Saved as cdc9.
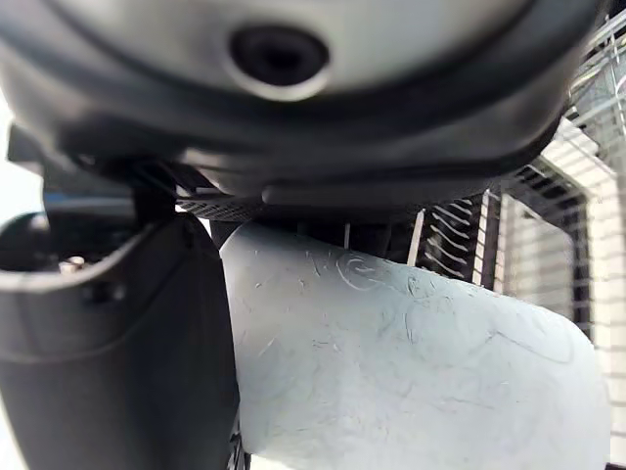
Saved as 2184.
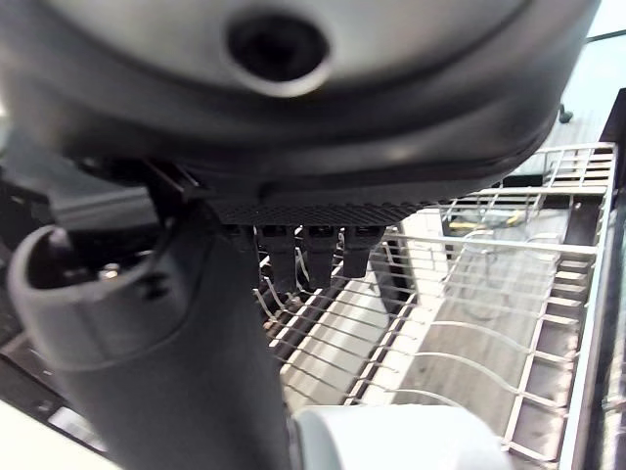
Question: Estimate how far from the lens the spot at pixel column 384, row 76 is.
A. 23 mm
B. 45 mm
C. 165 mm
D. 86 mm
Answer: B

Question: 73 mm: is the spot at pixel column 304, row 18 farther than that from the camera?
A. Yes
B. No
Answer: B

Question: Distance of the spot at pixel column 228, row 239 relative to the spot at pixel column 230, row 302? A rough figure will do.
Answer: 14 mm.

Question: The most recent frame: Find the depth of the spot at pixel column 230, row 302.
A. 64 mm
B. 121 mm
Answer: A

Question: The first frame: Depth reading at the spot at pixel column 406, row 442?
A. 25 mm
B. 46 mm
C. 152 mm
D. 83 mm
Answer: D

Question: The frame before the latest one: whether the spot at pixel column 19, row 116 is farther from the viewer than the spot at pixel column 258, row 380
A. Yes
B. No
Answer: B

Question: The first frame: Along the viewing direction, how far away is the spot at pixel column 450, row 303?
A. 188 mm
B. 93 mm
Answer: B

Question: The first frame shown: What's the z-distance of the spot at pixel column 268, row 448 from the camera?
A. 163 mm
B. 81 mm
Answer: B

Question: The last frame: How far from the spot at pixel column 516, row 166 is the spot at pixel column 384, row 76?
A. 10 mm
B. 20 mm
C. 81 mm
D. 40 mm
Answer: D

